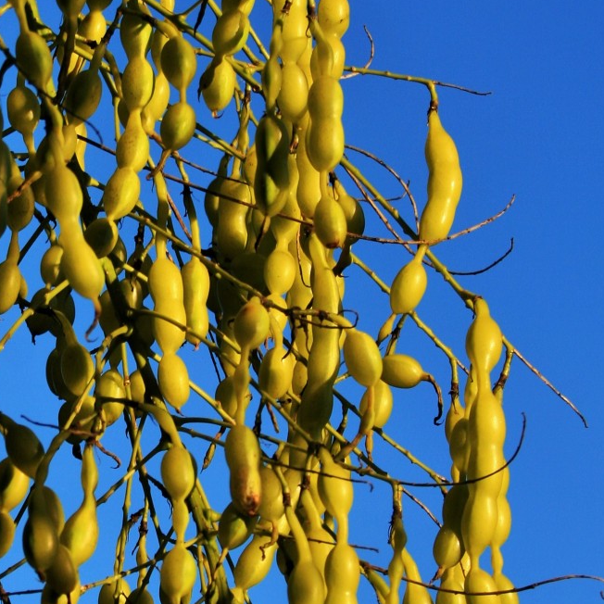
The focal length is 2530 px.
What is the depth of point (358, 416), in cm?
69.0
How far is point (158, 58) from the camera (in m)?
0.683
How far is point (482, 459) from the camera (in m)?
0.669
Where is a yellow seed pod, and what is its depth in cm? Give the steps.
Pixel: (440, 181)
Edges: (433, 103), (436, 243)
Size in pixels = sqrt((436 - 433)**2 + (243 - 103)**2) = 140 px
Physical size ~ 3.9 cm
Depth = focal length * physical size / size in pixels = 2530 * 3.9 / 140 = 70.5 cm
